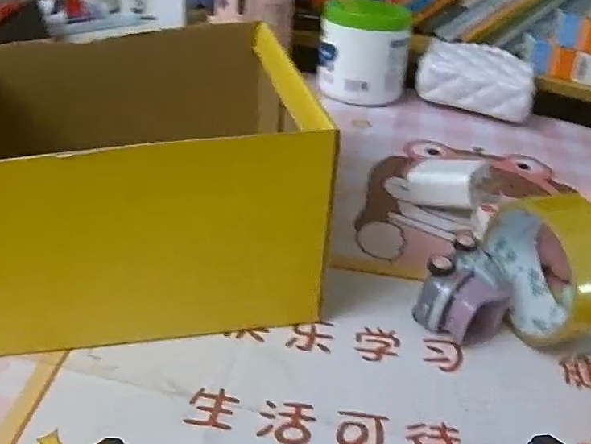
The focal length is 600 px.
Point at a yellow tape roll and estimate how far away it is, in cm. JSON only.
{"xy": [567, 241], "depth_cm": 30.0}
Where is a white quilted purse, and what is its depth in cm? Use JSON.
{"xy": [473, 77], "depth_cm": 58.7}
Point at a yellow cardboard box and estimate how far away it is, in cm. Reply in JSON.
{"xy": [142, 186], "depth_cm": 25.4}
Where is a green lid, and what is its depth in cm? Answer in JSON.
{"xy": [374, 15], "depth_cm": 59.0}
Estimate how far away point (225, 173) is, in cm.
26.4
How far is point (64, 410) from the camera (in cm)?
27.7
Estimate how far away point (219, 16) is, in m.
0.590
